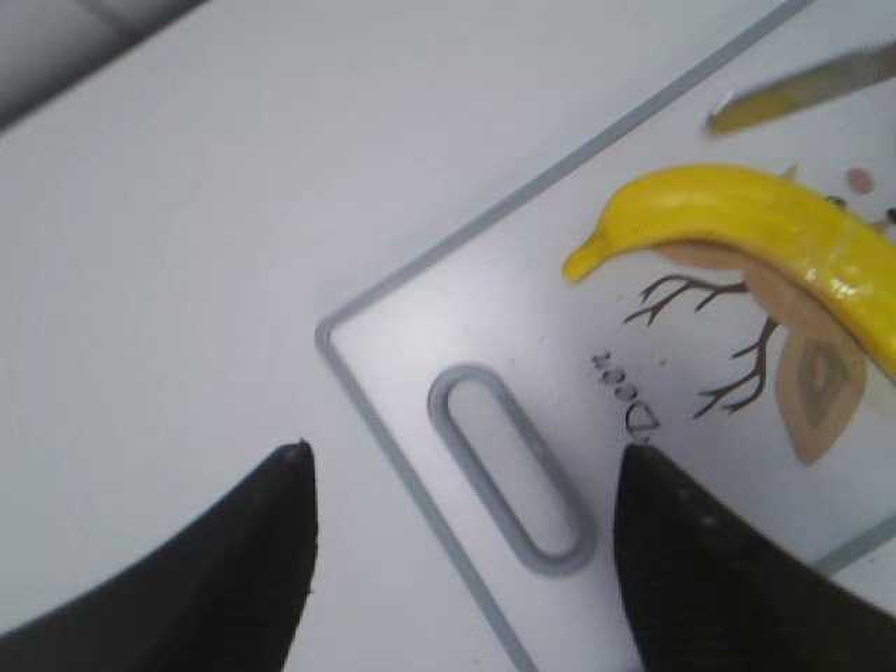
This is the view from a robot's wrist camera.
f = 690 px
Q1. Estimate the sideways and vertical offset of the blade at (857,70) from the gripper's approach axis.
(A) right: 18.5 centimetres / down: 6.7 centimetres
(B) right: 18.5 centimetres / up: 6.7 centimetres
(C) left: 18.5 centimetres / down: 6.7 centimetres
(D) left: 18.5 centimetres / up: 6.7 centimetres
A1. B

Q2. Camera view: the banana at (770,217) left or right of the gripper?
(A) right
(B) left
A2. A

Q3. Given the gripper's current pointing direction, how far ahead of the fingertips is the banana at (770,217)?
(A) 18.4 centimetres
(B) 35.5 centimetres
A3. A

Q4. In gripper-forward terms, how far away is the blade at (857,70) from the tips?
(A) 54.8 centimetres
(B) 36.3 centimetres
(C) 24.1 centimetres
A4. C

